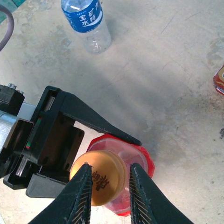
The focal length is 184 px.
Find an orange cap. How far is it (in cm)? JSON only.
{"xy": [99, 177], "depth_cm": 10.3}
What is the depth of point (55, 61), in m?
0.42
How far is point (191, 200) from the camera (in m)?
0.27
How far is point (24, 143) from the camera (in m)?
0.14
